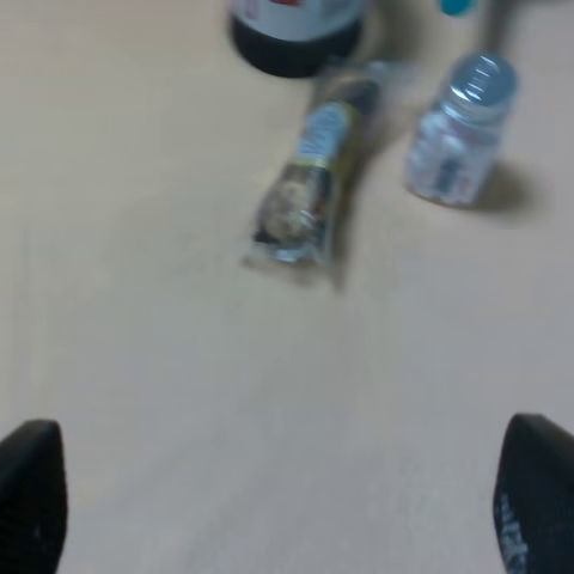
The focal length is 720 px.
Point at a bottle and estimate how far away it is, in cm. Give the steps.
Pixel: (287, 38)
Endpoints: (232, 38), (358, 38)
Apparent size = 358 - 232 = 126 px
Actual size ≈ 7.3 cm
Distance = focal length × actual size / apparent size = 720 × 7.3 / 126 = 41.7 cm
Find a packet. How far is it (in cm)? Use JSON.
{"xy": [294, 221], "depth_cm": 35.6}
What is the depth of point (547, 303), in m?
0.371
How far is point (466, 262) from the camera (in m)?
0.382
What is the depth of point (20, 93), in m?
0.435
